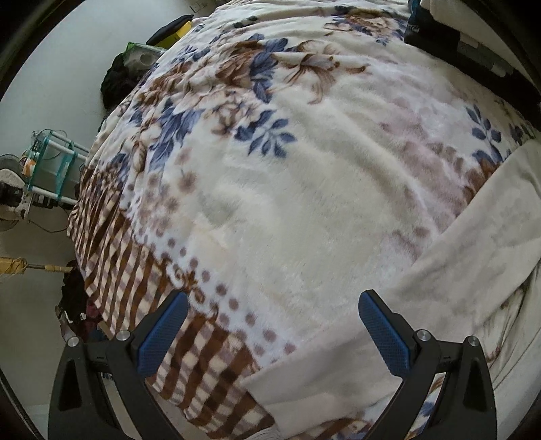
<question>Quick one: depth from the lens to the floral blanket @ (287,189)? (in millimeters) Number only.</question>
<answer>161</answer>
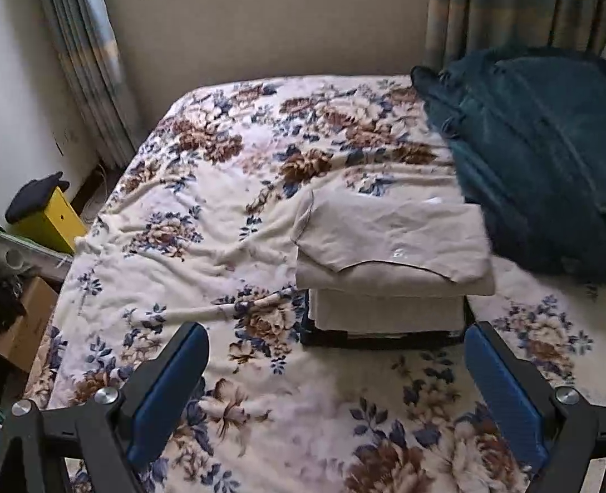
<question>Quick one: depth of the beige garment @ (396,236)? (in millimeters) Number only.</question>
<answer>464</answer>
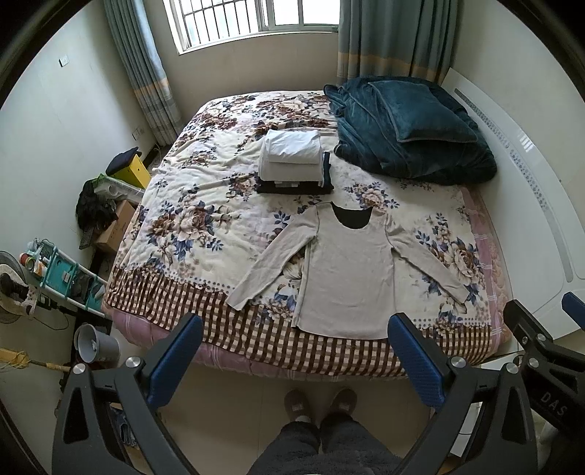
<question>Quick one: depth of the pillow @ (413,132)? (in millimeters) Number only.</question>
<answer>695</answer>
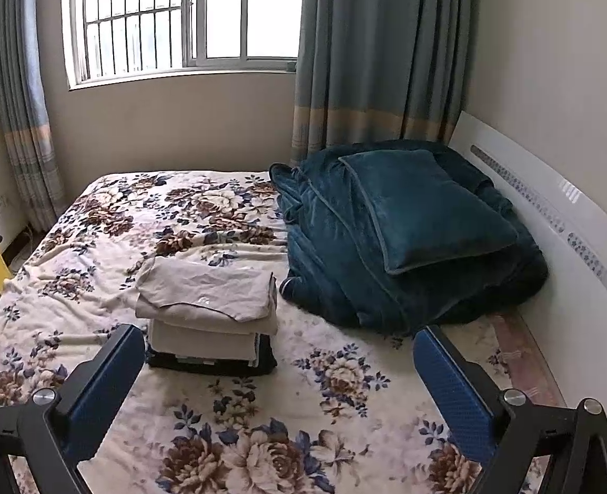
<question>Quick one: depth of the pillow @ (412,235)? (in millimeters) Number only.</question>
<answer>873</answer>
